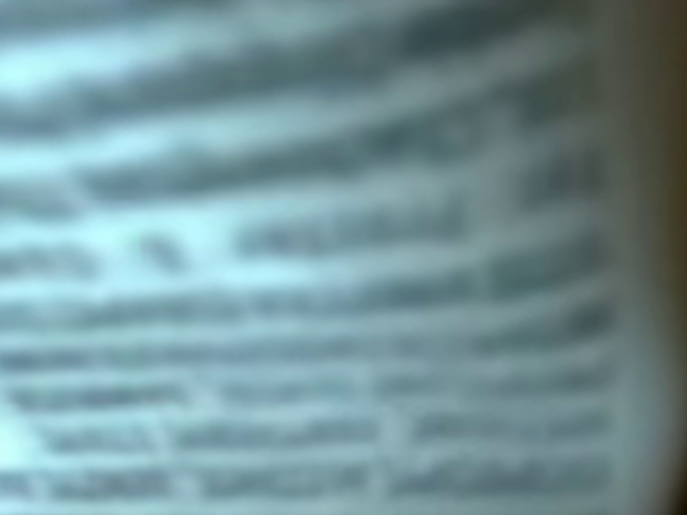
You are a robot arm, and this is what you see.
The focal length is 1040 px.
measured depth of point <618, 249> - 0.059 m
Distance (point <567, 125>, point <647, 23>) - 0.006 m
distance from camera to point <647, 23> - 0.054 m
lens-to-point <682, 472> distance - 0.071 m
